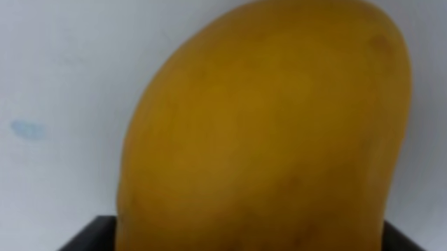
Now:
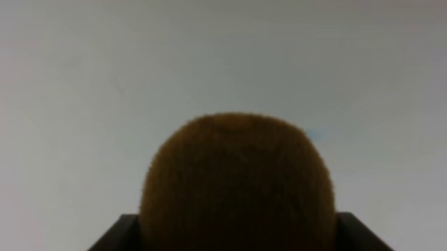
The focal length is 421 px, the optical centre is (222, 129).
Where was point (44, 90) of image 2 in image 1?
out of view
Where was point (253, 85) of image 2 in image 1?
out of view
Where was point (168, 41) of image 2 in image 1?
out of view
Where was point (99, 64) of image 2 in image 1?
out of view
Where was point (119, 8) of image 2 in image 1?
out of view
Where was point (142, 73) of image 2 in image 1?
out of view
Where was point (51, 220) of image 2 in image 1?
out of view
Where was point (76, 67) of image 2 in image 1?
out of view
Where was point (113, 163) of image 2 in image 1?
out of view
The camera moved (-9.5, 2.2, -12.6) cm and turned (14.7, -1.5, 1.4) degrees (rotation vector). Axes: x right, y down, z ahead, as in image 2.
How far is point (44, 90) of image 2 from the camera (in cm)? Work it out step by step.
Same point in image 1: out of view, so can't triangulate
Depth: about 25.3 cm
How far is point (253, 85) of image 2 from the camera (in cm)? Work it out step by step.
Same point in image 1: out of view, so can't triangulate
Depth: about 24.8 cm
